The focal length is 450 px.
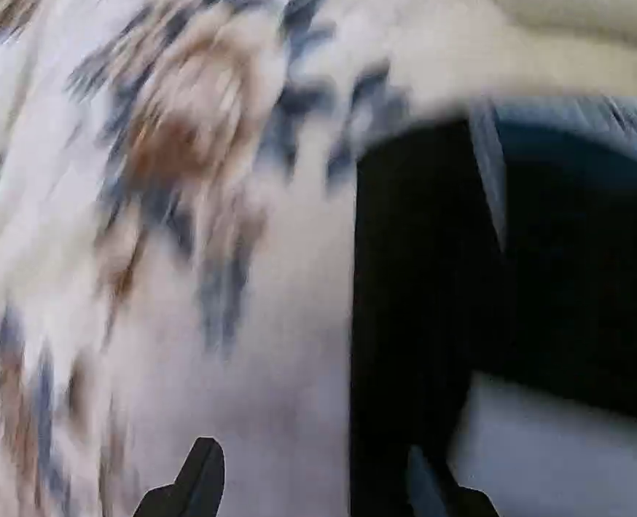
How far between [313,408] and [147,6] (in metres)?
0.261

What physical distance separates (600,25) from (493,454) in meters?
0.170

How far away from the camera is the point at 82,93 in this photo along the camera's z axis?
26.9 cm

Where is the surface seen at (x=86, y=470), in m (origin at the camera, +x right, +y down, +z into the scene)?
(-0.147, 0.128, 0.239)

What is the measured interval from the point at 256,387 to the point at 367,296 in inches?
2.49

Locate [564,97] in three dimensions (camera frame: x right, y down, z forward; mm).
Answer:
(93, -65, 151)

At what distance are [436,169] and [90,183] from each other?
20.2cm

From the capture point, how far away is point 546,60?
15.5 cm

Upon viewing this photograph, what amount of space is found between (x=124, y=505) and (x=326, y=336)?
167mm

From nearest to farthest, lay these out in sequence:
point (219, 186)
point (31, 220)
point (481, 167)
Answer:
point (481, 167)
point (219, 186)
point (31, 220)

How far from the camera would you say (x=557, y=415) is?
13.6cm

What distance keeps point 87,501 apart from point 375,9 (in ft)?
1.058

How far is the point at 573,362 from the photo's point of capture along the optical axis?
137 millimetres

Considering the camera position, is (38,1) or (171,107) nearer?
(171,107)

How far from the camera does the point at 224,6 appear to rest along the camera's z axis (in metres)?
0.223

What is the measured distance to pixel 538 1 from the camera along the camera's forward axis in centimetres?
14.5

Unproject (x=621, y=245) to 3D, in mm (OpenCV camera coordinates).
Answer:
(103, -8, 134)

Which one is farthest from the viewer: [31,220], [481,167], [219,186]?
[31,220]

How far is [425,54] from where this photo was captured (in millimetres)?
175

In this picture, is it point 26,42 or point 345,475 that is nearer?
point 345,475

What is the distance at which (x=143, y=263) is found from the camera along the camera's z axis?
228 millimetres

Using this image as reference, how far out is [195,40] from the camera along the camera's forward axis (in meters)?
0.229

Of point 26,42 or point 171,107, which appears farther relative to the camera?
point 26,42
